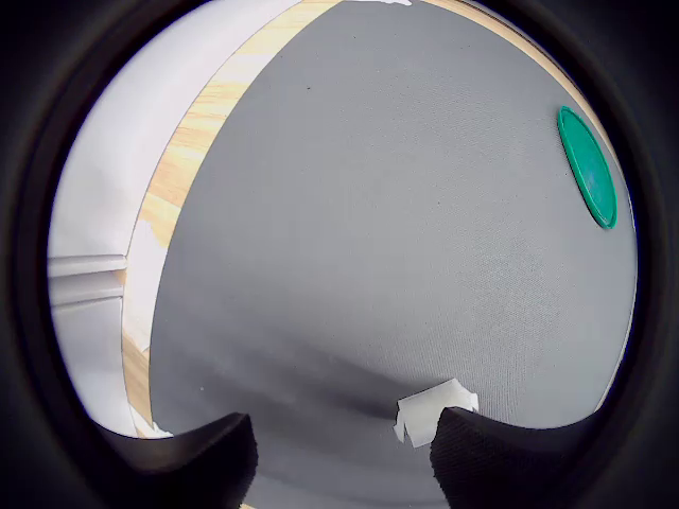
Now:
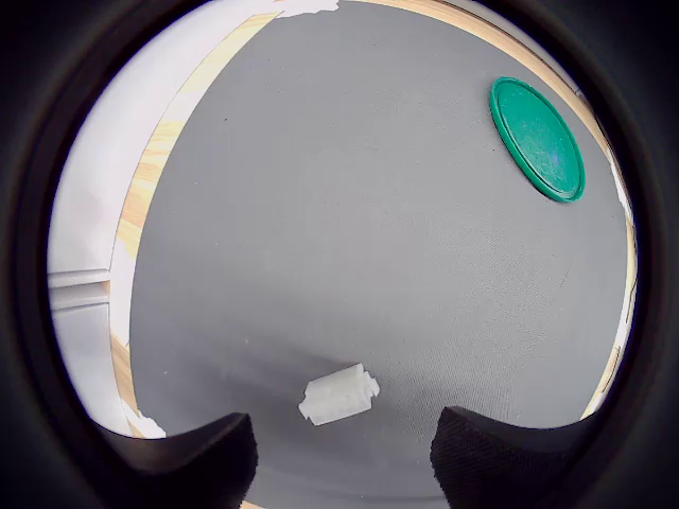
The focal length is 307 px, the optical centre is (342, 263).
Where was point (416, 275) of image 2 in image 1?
[516, 288]
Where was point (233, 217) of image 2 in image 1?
[326, 206]
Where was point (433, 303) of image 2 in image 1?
[524, 317]
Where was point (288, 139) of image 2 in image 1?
[393, 124]
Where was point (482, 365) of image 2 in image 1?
[546, 374]
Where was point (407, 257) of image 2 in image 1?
[511, 270]
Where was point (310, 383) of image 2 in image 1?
[401, 403]
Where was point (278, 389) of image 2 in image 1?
[361, 411]
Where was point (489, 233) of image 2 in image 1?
[565, 252]
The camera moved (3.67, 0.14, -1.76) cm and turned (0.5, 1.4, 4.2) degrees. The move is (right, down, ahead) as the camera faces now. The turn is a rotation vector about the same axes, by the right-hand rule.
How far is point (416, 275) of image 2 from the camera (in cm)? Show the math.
In image 1: (516, 288)
Lens distortion: too large to triangulate
Depth ≈ 11.6 cm
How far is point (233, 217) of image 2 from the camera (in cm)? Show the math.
In image 1: (326, 206)
Lens distortion: too large to triangulate
Depth ≈ 12.0 cm
